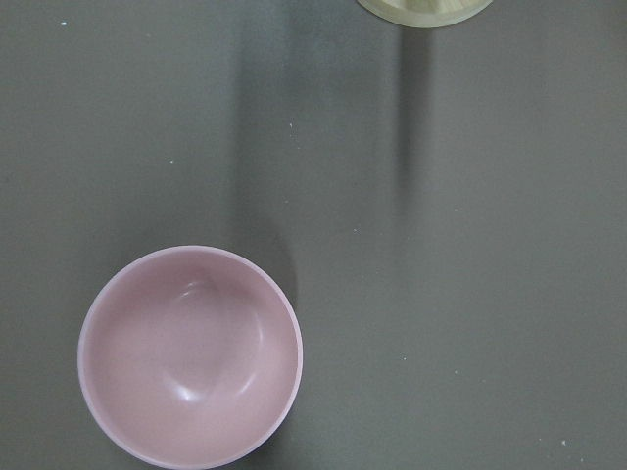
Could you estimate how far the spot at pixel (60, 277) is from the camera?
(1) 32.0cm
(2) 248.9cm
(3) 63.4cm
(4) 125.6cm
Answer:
(1)
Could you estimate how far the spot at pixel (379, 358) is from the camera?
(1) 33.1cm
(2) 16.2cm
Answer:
(1)
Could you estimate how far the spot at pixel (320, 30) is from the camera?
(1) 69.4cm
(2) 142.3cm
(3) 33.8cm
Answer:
(3)
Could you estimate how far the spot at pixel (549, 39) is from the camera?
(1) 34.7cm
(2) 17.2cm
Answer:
(1)
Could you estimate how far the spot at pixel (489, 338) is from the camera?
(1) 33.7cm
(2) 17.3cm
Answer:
(1)
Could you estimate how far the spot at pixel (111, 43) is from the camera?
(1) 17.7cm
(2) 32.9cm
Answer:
(2)
